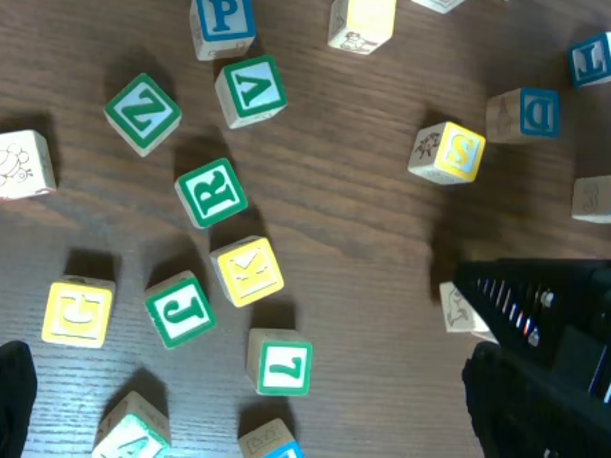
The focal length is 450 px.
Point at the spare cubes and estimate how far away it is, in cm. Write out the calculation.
Pixel: (209, 193)
Endpoints: (183, 207), (238, 180)
Size in pixels = sqrt((238 - 183)**2 + (207 - 180)**2) = 61 px
Actual size ~ 3.2 cm
Depth = focal length * actual size / size in pixels = 450 * 3.2 / 61 = 23.6 cm
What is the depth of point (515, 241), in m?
0.317
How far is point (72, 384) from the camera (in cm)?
25.2
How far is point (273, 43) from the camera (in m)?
0.280
